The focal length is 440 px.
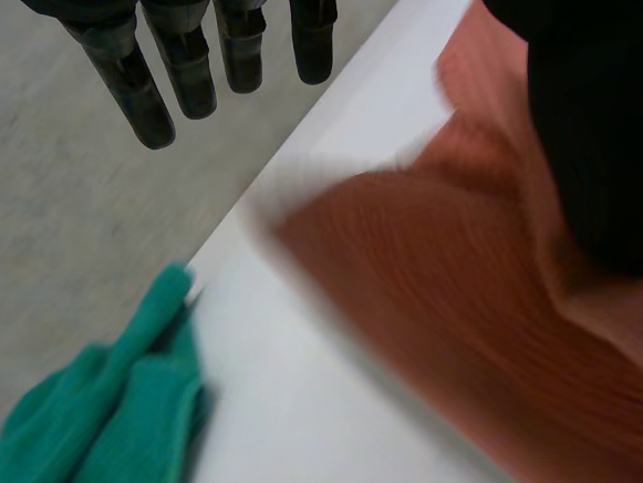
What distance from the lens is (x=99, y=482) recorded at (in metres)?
0.233

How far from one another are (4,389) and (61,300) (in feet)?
0.416

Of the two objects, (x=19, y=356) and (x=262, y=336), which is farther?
(x=19, y=356)

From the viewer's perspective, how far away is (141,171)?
56.0 cm

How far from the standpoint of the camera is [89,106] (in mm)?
528

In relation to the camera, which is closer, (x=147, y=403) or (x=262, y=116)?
(x=147, y=403)

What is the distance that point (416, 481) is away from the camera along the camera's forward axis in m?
0.127

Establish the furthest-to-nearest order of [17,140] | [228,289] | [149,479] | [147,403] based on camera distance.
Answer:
[17,140], [228,289], [147,403], [149,479]

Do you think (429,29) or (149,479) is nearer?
(149,479)

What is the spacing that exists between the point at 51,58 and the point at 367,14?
42.8 cm

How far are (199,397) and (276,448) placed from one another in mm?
101

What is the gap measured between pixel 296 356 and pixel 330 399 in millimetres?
44

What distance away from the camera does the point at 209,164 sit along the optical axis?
23.29 inches

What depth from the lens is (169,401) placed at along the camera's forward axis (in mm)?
240

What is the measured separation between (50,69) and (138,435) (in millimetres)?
463

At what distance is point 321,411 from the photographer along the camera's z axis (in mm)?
179

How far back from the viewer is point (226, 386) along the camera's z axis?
256 millimetres

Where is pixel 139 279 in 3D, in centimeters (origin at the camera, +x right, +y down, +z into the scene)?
(-24.1, 5.1, 57.8)

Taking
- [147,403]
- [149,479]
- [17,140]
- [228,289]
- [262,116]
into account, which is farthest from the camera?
[262,116]

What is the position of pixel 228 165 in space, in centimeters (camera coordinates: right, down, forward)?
(-12.8, -10.5, 60.1)

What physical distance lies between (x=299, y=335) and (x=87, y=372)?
0.164m

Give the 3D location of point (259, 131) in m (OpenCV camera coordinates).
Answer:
(-0.087, -0.155, 0.611)

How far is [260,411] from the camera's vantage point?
0.212 metres
